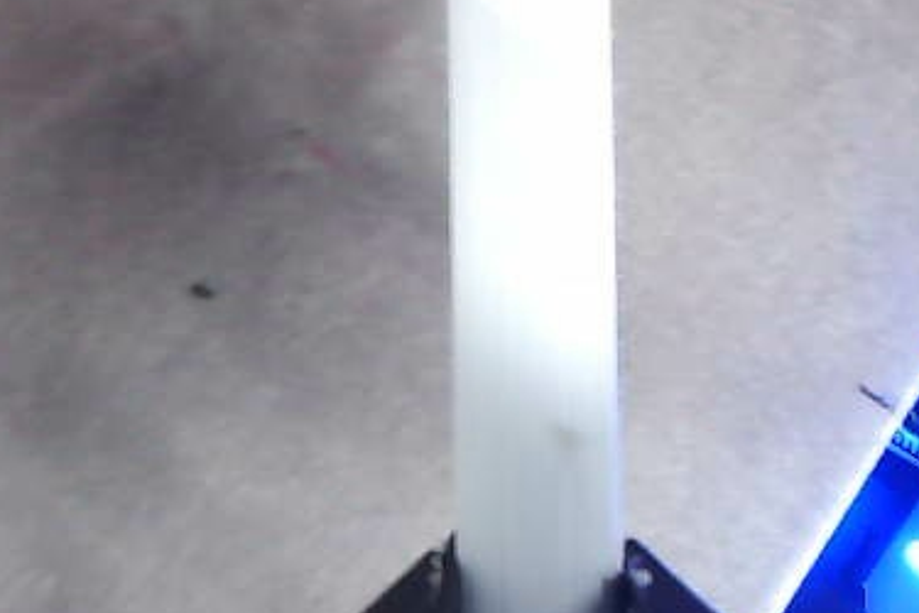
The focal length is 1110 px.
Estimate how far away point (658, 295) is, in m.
0.258
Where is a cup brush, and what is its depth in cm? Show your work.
Pixel: (525, 207)
Opposite edges: (452, 353), (616, 351)
Size in pixels = √((616 − 452)² + (353 − 351)²) = 164 px
Real size ≈ 1.7 cm
Depth = focal length × real size ÷ size in pixels = 1110 × 1.7 ÷ 164 = 11.5 cm
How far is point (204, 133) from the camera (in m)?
0.263
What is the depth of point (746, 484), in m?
0.255
